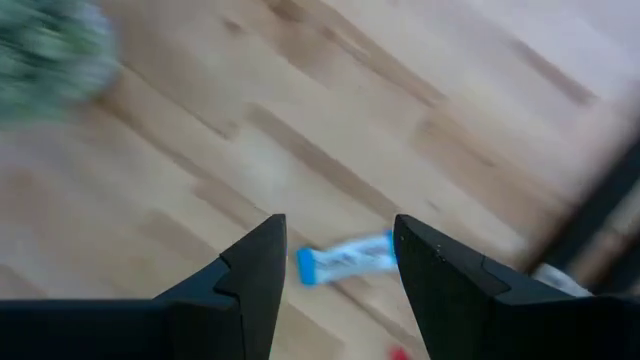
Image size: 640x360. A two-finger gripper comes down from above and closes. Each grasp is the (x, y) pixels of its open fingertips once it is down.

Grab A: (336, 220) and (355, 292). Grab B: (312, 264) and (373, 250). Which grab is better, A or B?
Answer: A

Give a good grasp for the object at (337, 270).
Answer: [[339, 230], [348, 283]]

